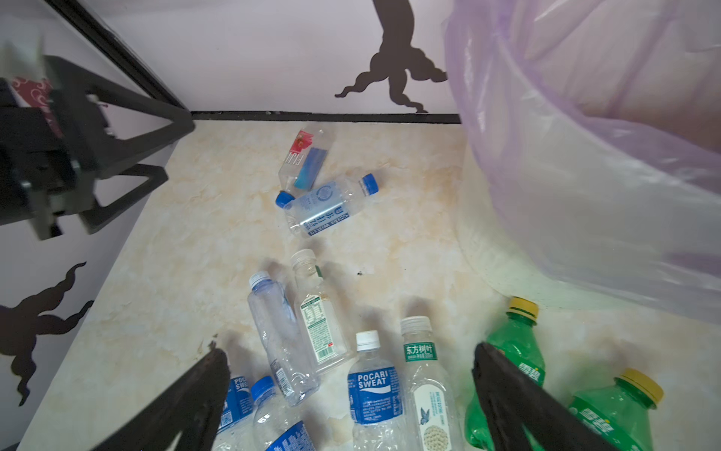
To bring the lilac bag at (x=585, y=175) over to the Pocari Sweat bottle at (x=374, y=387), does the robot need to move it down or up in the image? down
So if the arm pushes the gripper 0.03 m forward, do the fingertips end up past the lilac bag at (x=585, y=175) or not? no
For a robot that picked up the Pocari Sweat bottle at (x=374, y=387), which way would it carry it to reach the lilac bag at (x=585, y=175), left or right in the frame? right
